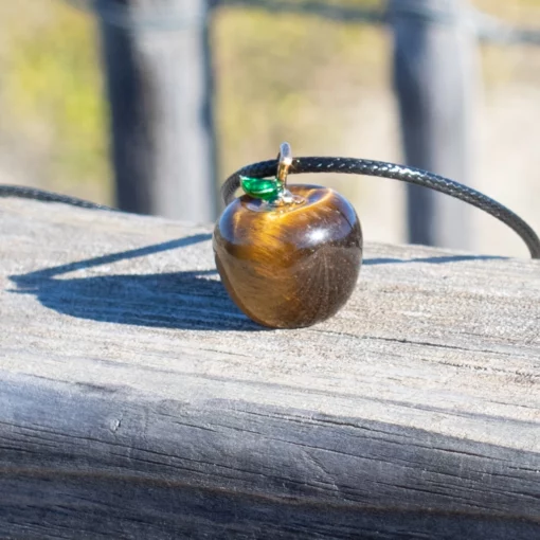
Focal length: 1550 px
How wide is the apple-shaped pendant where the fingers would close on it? Close to 2.1cm.
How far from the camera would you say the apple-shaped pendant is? About 21.5cm from the camera.
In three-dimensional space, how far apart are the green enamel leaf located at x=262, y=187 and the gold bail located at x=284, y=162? About 0.5cm apart.
